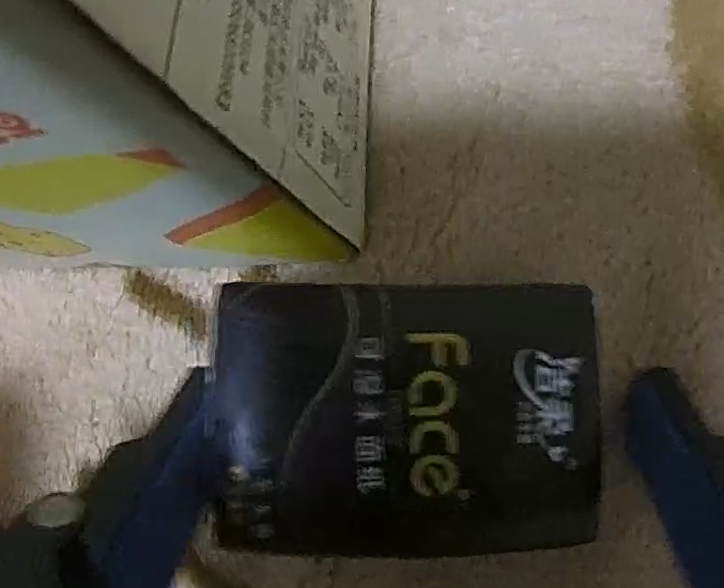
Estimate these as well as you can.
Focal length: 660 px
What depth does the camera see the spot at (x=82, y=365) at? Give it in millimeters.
~152 mm

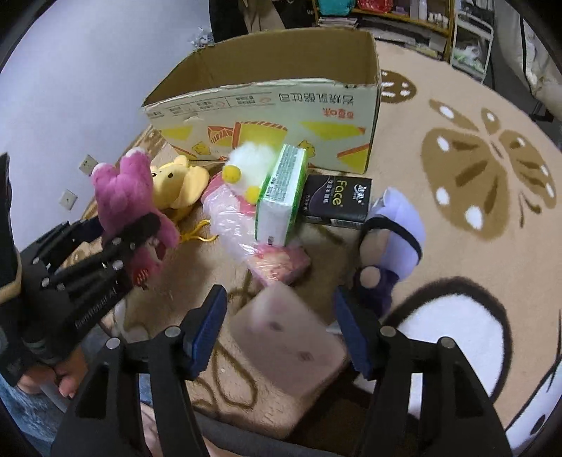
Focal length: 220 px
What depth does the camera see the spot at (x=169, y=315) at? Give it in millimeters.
~194 mm

